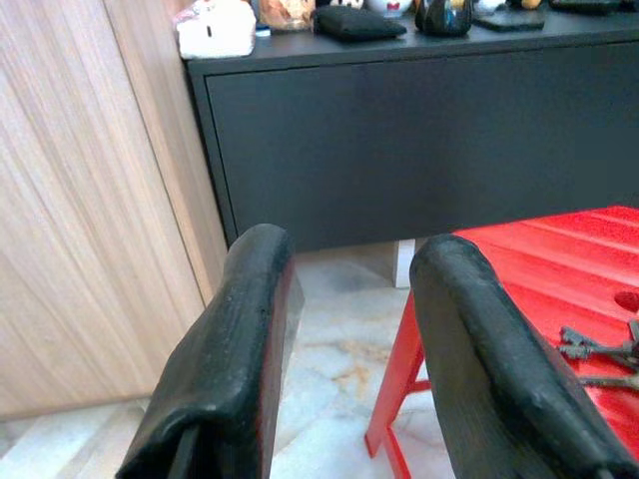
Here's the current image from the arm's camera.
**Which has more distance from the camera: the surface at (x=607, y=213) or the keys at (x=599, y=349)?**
The surface at (x=607, y=213).

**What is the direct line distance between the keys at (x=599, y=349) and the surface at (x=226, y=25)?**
Roughly 53.5 centimetres.

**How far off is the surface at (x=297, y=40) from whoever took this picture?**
Roughly 63.6 centimetres.

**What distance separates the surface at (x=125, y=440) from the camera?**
Roughly 69.6 centimetres.

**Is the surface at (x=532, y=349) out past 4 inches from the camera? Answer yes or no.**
No.

